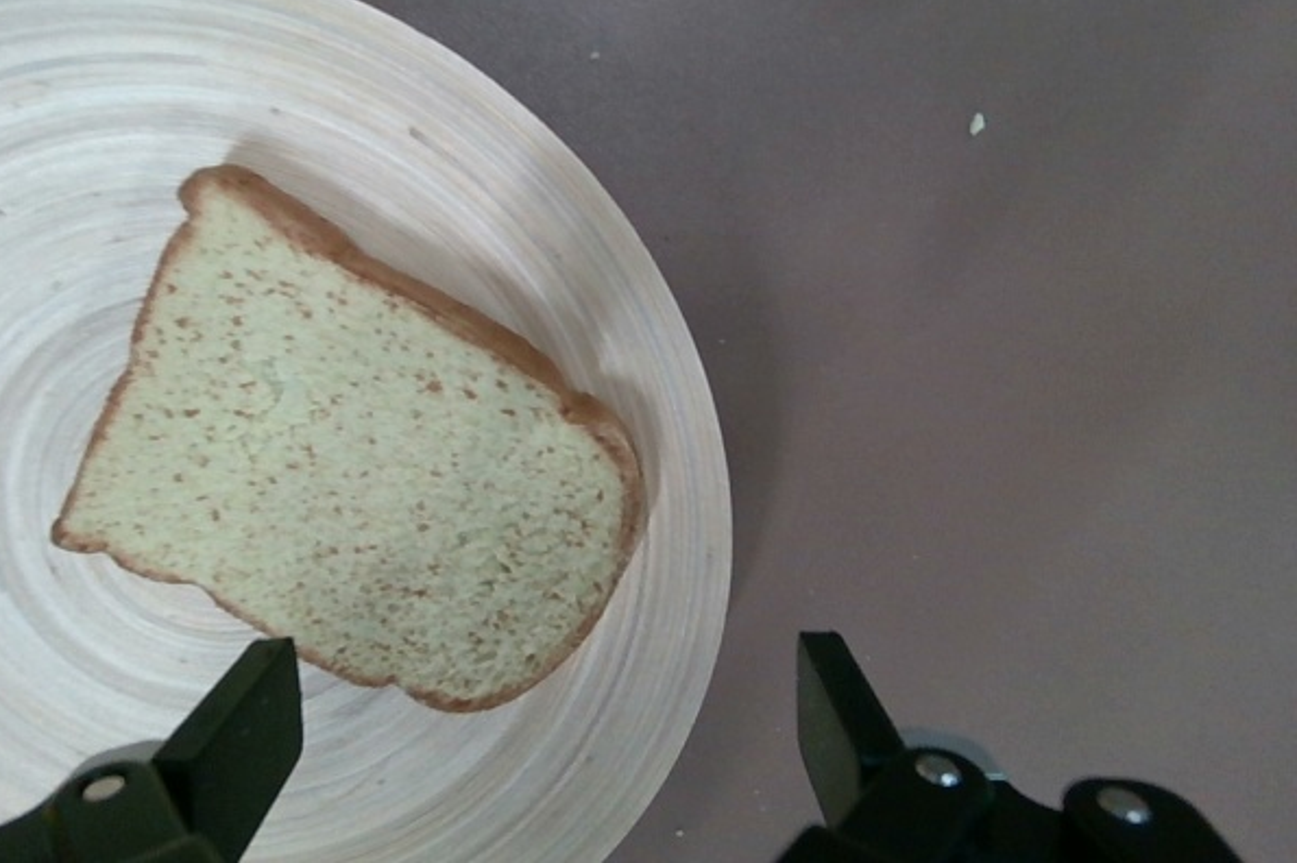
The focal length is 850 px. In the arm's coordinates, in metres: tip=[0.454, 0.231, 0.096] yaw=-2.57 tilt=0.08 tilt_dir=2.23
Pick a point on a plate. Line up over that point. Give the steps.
Plate: pixel (600, 343)
Where the gripper would land: (559, 530)
Gap right in the image ≈ 0.011 m
Gap up in the image ≈ 0.049 m
Image right, in the arm's axes = (cos(yaw), sin(yaw)) = (cos(-2.57), sin(-2.57)) = (-0.841, -0.541)
Image up, in the arm's axes = (-sin(yaw), cos(yaw)) = (0.541, -0.841)
Move = gap right × image right + gap up × image up = 0.011 × (-0.841, -0.541) + 0.049 × (0.541, -0.841) = (0.017, -0.047) m
Target = tip + move = (0.454, 0.231) + (0.017, -0.047) = (0.471, 0.184) m
Length of the move = √(0.017² + (-0.047)²) = 0.050 m
Lined up already (within 0.02 m)? 0.050 ≥ 0.02, so no
